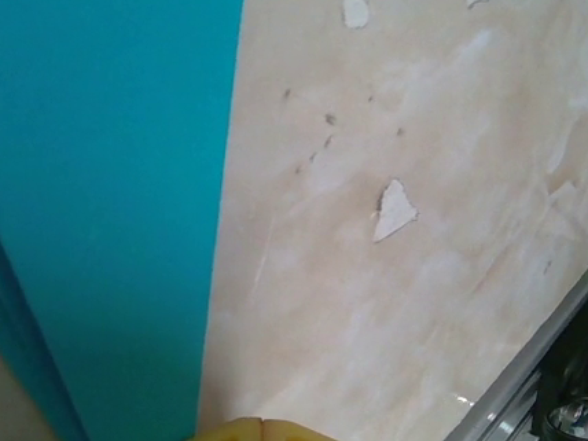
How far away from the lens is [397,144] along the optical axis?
0.358ft

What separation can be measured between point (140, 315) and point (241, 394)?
0.032 metres

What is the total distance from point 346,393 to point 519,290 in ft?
0.319

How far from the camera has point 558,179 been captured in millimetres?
187

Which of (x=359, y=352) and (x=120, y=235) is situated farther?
(x=359, y=352)

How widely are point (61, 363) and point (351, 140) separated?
0.198 ft

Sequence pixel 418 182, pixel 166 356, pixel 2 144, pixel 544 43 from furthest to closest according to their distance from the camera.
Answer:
pixel 544 43 > pixel 418 182 > pixel 166 356 > pixel 2 144

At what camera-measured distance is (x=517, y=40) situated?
0.134 metres

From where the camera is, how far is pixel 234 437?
0.265 feet

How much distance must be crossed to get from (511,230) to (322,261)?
3.57 inches

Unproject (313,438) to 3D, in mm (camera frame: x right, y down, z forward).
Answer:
(3, 33, 81)

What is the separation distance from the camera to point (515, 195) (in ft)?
0.535

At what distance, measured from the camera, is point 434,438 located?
0.175m

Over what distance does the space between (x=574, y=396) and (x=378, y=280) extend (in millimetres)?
202

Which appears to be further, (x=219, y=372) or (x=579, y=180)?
(x=579, y=180)

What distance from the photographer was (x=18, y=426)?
2.53 inches

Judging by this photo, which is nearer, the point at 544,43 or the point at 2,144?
the point at 2,144

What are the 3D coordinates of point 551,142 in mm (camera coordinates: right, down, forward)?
(79, -24, 172)

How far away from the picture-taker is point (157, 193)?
6.9cm

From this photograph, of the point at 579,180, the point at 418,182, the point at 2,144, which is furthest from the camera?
the point at 579,180

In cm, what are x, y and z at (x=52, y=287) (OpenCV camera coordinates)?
(-2.8, 0.8, 6.1)

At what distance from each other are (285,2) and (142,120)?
1.13 inches

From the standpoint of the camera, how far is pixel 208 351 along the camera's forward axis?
0.086m
